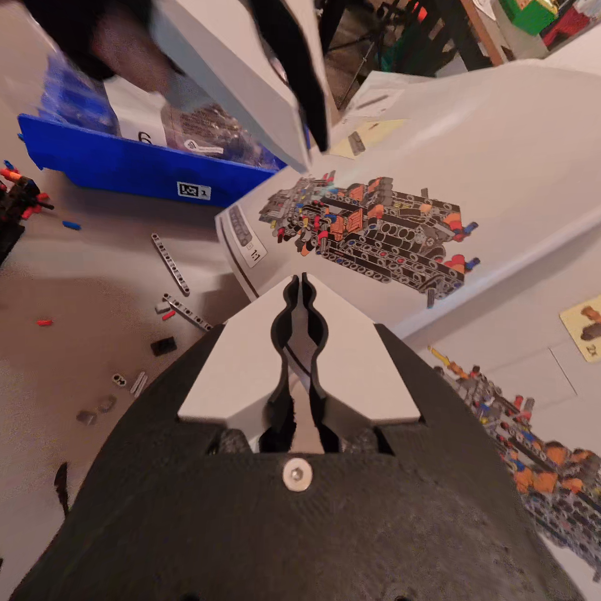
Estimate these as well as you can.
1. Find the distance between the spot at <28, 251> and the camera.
271 millimetres
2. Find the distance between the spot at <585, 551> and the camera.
146 millimetres
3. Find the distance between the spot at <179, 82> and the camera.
99 millimetres
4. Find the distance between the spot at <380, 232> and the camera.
142 millimetres
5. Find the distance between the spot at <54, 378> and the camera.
252 millimetres
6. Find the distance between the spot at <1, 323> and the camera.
248 millimetres
